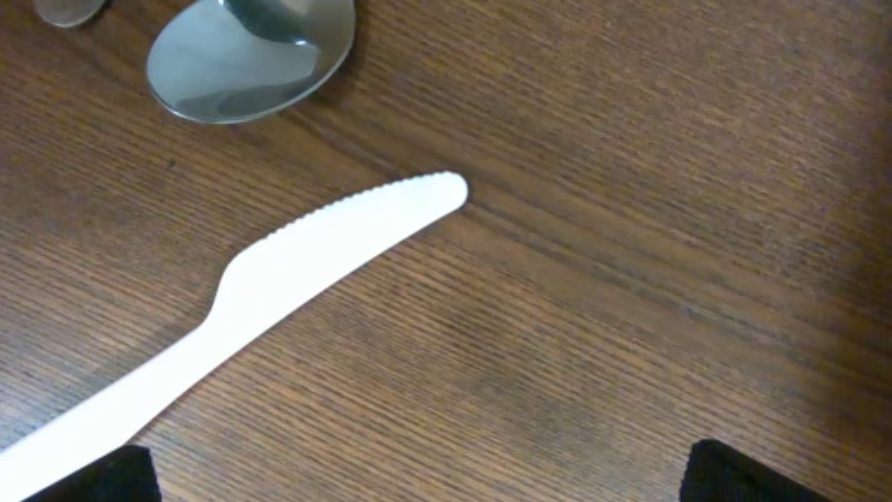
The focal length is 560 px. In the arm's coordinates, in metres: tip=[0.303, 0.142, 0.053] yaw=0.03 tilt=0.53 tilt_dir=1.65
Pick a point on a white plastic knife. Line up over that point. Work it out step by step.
White plastic knife: pixel (310, 255)
Where the gripper would land: (427, 410)
Gap right in the image ≈ -0.035 m
Gap up in the image ≈ 0.044 m
Image right, in the arm's axes = (cos(yaw), sin(yaw)) = (cos(0.03), sin(0.03)) = (1.000, 0.030)
Image up, in the arm's axes = (-sin(yaw), cos(yaw)) = (-0.030, 1.000)
Move = gap right · image right + gap up · image up = -0.035 · (1.000, 0.030) + 0.044 · (-0.030, 1.000) = (-0.036, 0.043) m
Target = tip + move = (0.303, 0.142) + (-0.036, 0.043) = (0.267, 0.185) m
Distance to move = √((-0.036)² + 0.043²) = 0.056 m
Lined up already (within 0.02 m)? 0.056 ≥ 0.02, so no
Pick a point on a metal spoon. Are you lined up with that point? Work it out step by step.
Metal spoon: pixel (248, 50)
Where the gripper would land: (427, 410)
Gap right in the image ≈ -0.049 m
Gap up in the image ≈ 0.098 m
Image right, in the arm's axes = (cos(yaw), sin(yaw)) = (cos(0.03), sin(0.03)) = (1.000, 0.030)
Image up, in the arm's axes = (-sin(yaw), cos(yaw)) = (-0.030, 1.000)
Move = gap right · image right + gap up · image up = -0.049 · (1.000, 0.030) + 0.098 · (-0.030, 1.000) = (-0.052, 0.097) m
Target = tip + move = (0.303, 0.142) + (-0.052, 0.097) = (0.251, 0.239) m
Distance to move = √((-0.052)² + 0.097²) = 0.110 m
Lined up (within 0.02 m)? 0.110 ≥ 0.02, so no
